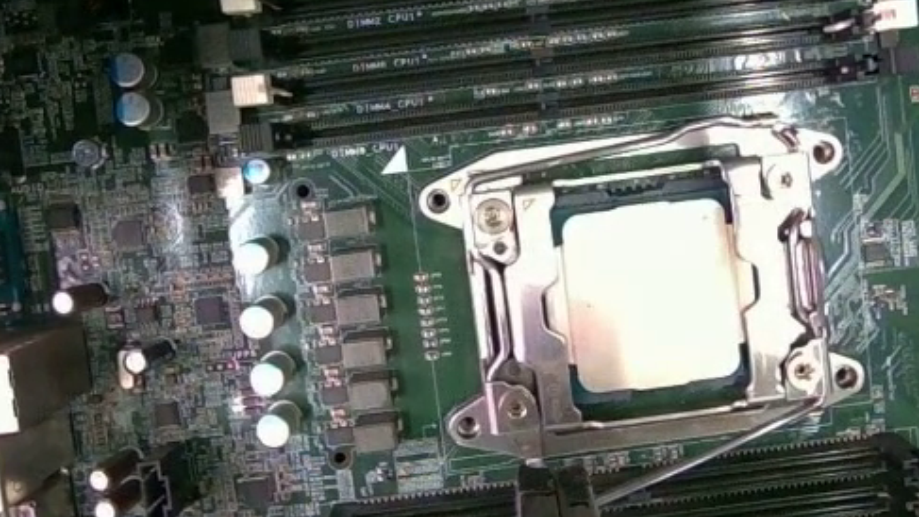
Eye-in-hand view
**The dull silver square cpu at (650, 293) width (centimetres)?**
4.0

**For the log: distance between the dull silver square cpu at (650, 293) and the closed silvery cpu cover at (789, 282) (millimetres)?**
34

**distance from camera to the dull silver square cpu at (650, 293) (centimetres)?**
17.4

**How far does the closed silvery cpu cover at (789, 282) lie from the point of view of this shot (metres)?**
0.177

